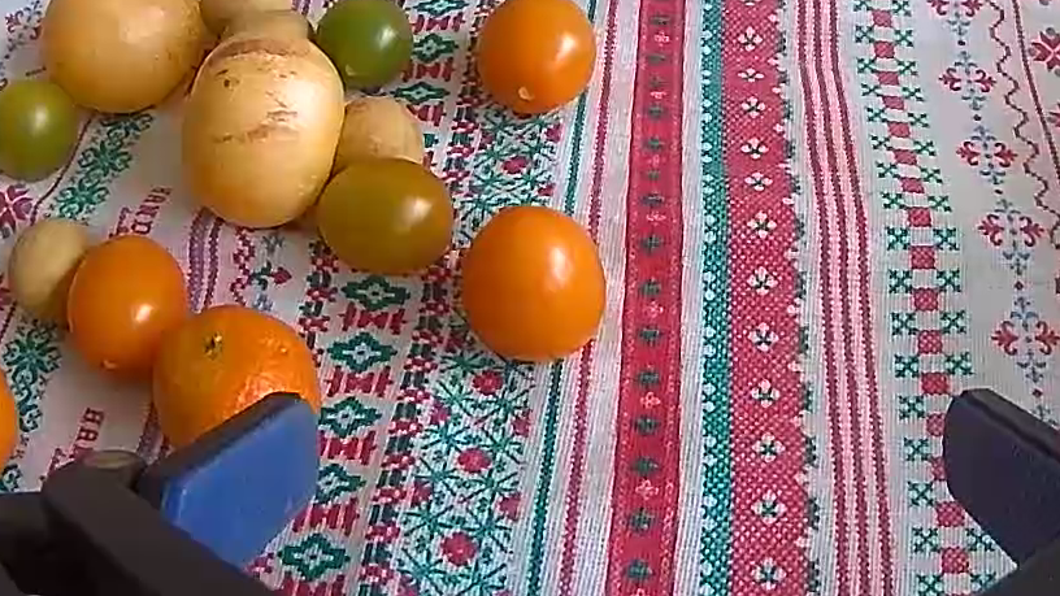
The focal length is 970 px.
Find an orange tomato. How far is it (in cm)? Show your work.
Pixel: (533, 291)
Opposite edges: (531, 205), (531, 360)
Size in the image = 360 - 205 = 155 px
Real size ≈ 3.4 cm
Depth = focal length · real size / size in the image = 970 · 3.4 / 155 = 21.3 cm
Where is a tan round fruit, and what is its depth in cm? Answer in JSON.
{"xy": [121, 34], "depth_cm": 24.8}
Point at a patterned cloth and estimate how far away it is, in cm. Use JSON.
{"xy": [872, 156], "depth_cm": 25.5}
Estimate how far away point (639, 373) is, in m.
0.217
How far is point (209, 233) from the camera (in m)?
0.232
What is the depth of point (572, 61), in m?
0.253
